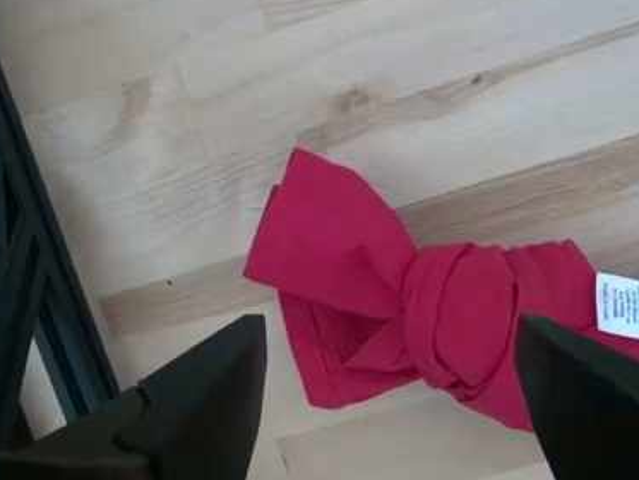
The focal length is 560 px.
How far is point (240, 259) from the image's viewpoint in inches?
10.73

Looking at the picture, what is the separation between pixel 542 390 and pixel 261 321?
5.1 centimetres

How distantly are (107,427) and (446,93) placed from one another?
8.76 inches

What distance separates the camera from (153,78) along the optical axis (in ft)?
0.871

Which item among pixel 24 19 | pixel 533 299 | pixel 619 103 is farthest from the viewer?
pixel 24 19

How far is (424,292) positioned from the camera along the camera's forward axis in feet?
0.717

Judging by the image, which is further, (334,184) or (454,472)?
(454,472)

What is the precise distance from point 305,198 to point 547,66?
0.127m

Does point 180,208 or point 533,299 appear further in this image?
point 180,208

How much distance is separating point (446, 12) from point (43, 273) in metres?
0.217

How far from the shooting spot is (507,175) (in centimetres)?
25.2

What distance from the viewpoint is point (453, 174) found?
0.837 feet

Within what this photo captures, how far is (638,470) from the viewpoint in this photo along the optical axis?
0.221 ft

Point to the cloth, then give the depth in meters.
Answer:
(459,311), 0.215 meters

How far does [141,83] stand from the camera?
0.267 meters

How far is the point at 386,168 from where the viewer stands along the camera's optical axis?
10.17 inches

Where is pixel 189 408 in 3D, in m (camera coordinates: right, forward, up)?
(-0.016, 0.068, -0.021)

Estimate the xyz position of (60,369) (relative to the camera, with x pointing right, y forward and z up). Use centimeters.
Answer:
(-12.4, 27.0, -6.2)
